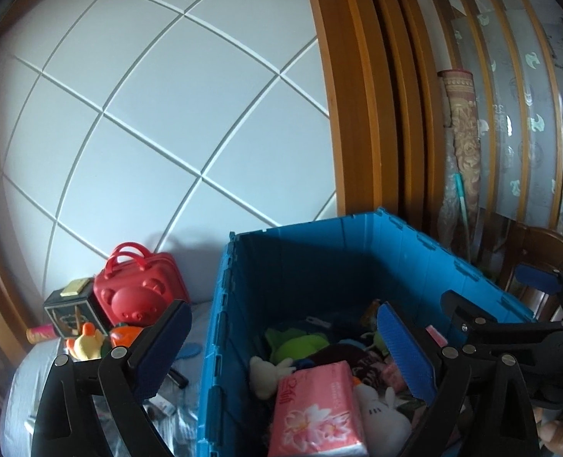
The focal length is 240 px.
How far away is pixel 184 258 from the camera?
75.9 cm

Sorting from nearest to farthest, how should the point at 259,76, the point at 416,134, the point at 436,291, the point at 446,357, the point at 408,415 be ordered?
the point at 446,357 → the point at 408,415 → the point at 436,291 → the point at 259,76 → the point at 416,134

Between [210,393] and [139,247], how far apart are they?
598 millimetres

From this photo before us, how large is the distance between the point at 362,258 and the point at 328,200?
0.952 ft

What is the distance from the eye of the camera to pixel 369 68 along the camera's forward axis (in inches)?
22.95

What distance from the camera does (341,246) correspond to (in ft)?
2.00

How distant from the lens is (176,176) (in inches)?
26.46

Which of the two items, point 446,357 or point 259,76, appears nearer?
point 446,357

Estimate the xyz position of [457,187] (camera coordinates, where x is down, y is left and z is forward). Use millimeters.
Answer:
(-186, -779, 826)

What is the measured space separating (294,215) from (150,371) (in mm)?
771

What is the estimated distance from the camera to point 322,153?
2.564 ft

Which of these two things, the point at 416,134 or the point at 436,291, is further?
the point at 416,134

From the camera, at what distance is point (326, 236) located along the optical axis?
0.60 meters

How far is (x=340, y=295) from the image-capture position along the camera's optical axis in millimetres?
648

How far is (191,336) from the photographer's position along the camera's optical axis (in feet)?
2.08

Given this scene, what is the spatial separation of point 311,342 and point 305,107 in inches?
27.32

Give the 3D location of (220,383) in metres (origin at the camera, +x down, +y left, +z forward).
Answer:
(0.147, 0.059, 0.185)

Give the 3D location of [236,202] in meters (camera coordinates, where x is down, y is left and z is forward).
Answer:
(-0.084, 0.145, 0.754)

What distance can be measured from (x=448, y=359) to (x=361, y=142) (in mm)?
736

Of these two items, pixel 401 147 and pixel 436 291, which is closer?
pixel 436 291

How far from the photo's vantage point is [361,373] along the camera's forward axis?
0.28m

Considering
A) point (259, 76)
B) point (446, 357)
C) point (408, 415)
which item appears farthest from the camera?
point (259, 76)

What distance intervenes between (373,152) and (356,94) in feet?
0.64
